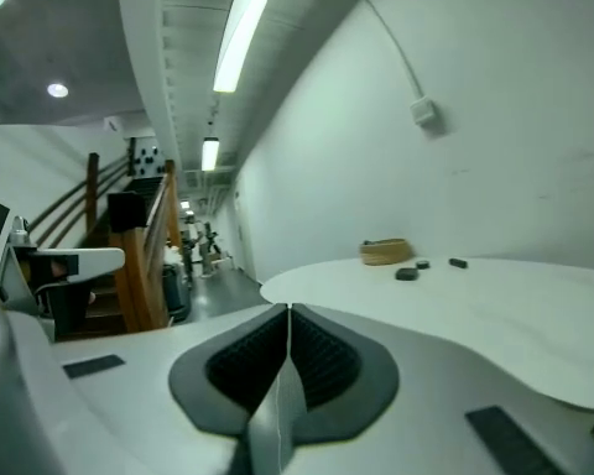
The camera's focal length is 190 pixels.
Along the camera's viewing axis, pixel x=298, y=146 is 56.7 in out.
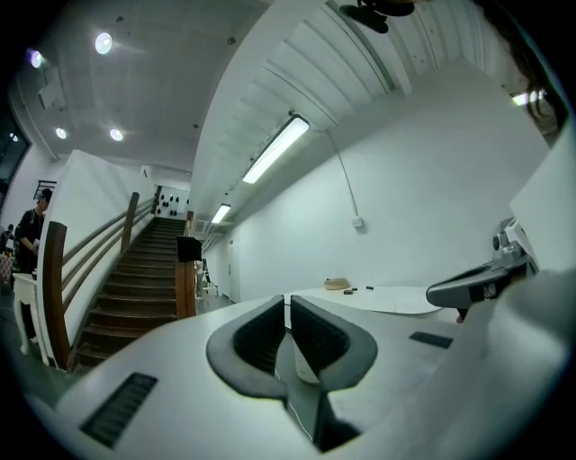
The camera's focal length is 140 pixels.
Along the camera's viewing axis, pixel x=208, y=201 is 119.9 in out.
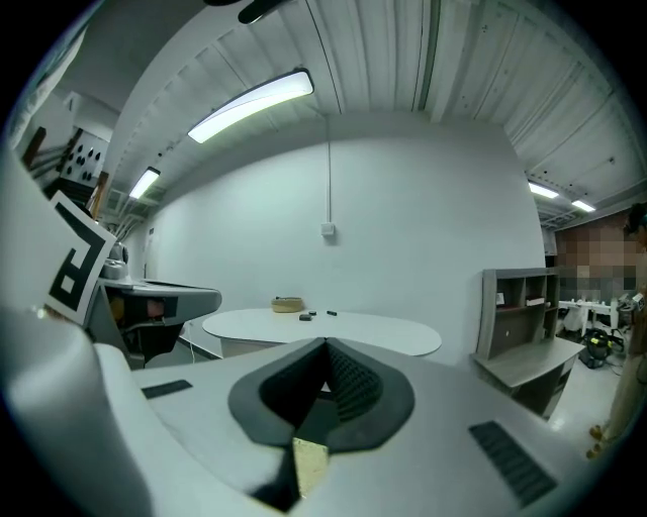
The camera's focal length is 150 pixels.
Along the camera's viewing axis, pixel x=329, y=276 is 42.3 in out.
